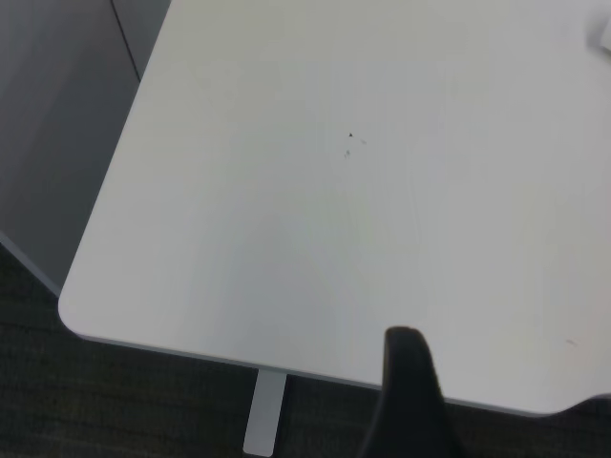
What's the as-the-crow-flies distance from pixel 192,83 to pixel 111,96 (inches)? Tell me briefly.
Taking depth into account, pixel 192,83 and pixel 111,96 are 21.1 in apart.
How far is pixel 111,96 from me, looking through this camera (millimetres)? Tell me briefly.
The distance between the lens and pixel 111,96 is 1067 mm.
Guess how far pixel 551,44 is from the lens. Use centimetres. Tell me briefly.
The range from the camera to pixel 551,44 is 62.2 cm.
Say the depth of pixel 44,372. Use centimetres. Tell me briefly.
Pixel 44,372 lies at roughly 138.1 cm from the camera.
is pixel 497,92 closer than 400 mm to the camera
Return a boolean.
False
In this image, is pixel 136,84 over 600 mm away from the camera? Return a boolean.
True
